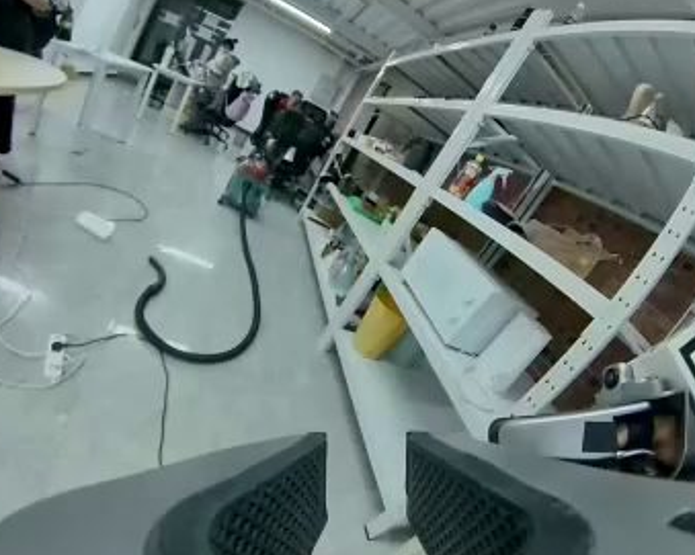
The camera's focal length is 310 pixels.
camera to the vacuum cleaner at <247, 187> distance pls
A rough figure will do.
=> 2.6 m
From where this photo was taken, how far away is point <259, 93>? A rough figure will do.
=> 4.0 m
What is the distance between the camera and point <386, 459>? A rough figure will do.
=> 1.1 m
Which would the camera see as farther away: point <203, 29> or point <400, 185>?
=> Point <203, 29>
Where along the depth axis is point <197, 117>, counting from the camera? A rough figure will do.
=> 4.2 m
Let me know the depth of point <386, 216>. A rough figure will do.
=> 2.3 m
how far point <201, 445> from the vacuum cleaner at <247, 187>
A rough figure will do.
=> 2.2 m
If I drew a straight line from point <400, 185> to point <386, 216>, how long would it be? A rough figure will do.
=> 0.9 m
